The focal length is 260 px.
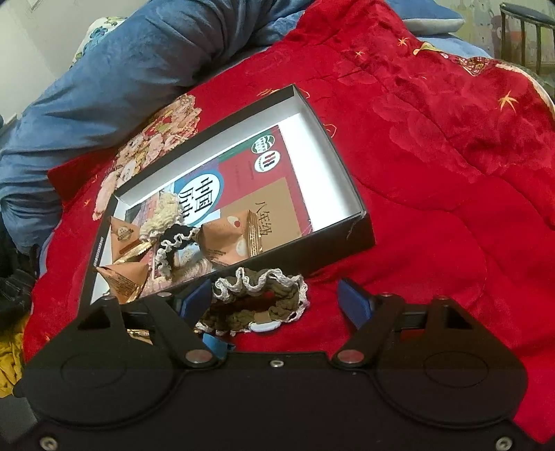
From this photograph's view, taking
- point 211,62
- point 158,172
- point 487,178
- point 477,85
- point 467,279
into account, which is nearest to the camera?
point 467,279

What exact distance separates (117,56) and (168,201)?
1.509 feet

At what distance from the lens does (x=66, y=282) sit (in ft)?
1.13

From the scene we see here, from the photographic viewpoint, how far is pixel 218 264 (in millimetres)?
189

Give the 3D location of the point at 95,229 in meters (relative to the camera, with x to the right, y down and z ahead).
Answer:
(-0.342, 0.020, 0.401)

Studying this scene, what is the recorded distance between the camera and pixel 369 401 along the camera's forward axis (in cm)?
4.0

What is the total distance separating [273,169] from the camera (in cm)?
25.6

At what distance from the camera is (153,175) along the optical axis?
0.34m

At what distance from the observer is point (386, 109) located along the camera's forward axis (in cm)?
24.0

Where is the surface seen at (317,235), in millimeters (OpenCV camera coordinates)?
(24, 9, 150)

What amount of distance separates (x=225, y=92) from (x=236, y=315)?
45.0 centimetres

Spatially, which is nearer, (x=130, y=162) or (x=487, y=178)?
(x=487, y=178)

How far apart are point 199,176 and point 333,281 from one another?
0.22 m

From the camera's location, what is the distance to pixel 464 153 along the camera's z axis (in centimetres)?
17.9

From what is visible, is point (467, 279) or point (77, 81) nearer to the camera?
point (467, 279)

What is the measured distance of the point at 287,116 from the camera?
0.989ft

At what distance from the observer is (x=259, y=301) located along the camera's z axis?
0.523ft

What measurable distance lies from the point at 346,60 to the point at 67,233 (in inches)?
27.05

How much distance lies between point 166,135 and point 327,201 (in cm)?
40.4

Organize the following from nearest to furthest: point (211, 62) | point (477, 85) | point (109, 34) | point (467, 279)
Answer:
point (467, 279), point (477, 85), point (109, 34), point (211, 62)

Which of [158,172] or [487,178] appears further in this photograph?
[158,172]

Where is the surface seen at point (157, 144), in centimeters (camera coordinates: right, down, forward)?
(-24.0, -15.0, 46.8)

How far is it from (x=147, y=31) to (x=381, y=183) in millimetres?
594
